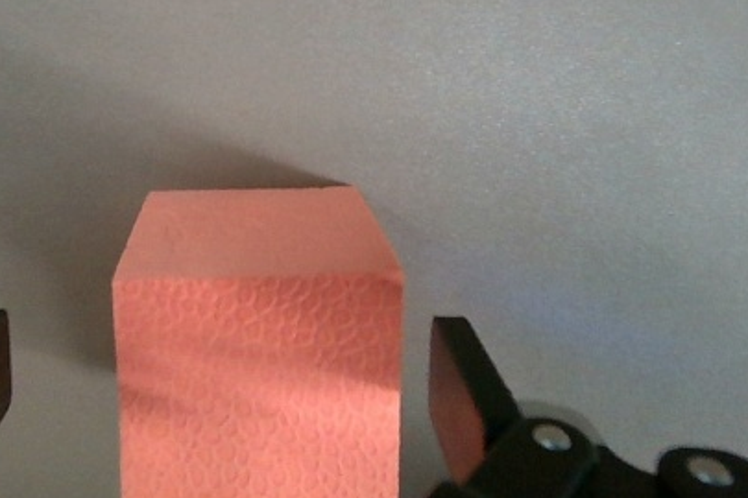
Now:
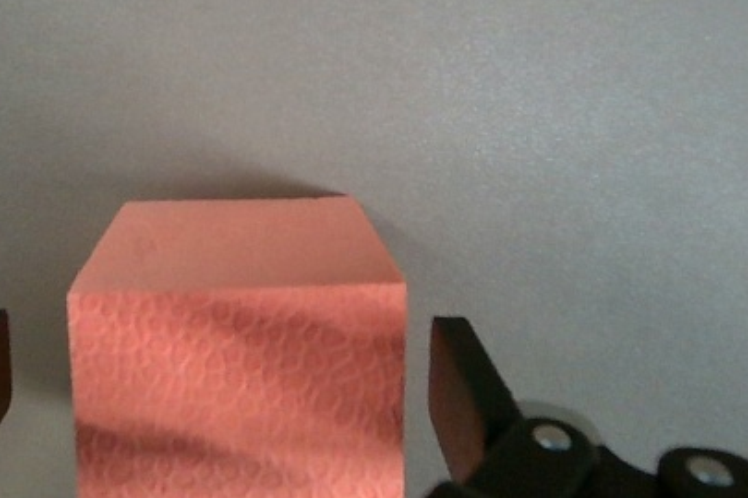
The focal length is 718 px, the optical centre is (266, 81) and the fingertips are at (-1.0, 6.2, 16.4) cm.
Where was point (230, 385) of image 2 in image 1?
[253, 358]
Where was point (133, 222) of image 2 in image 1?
[160, 211]
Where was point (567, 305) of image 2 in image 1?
[547, 282]
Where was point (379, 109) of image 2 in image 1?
[379, 108]
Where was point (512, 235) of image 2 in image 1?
[498, 220]
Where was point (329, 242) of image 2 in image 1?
[335, 230]
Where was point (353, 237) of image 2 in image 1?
[356, 225]
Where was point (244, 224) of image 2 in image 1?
[259, 213]
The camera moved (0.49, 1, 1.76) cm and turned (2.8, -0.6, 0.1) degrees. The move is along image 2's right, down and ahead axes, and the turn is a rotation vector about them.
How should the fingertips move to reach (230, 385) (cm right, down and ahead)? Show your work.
Same point in image 1: (253, 358)
Lens distortion: small
Without the rotation = (253, 358) rotated by (-2.8, 0.6, -0.1) degrees = (261, 399)
Disparity in x = 261 - 230 = 31 px
Pixels from centre = 261 - 266 = -5 px
Depth = (focal length × move right - pixels from centre × move ahead) / disparity = (718 × 0.49 - (-5) × 1.76) / 31 = (351.82 - (-8.8)) / 31 = 360.62 / 31 = 11.6 cm
Right of the camera = (x - centre x) × depth / focal length = (230 - 266) × 11.6 / 718 = -0.6 cm
Down from the camera = (y - centre y) × depth / focal length = (385 - 81) × 11.6 / 718 = 4.9 cm
From the fingertips = (right, down, depth) - fingertips = (-0.6, 4.9, 11.6) - (-1.0, 6.2, 16.4) = (0.4, -1.3, -4.8) cm
Between the fingers? maybe
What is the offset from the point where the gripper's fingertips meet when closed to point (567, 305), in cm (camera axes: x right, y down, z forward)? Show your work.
Same point in image 1: (547, 282)
Lens distortion: small
Without the rotation = (547, 282) rotated by (-2.8, 0.6, -0.1) degrees = (560, 321)
Disparity in y = 321 - 305 = 16 px
Pixels from centre = 321 - 81 = 240 px
Depth = (focal length × move down - pixels from centre × move ahead) / disparity = (718 × 1 - 240 × 1.76) / 16 = (718 - 422.4) / 16 = 295.6 / 16 = 18.5 cm
Right of the camera = (x - centre x) × depth / focal length = (567 - 266) × 18.5 / 718 = 7.8 cm
Down from the camera = (y - centre y) × depth / focal length = (305 - 81) × 18.5 / 718 = 5.8 cm
From the fingertips = (right, down, depth) - fingertips = (7.8, 5.8, 18.5) - (-1.0, 6.2, 16.4) = (8.8, -0.4, 2.1) cm
Between the fingers? no
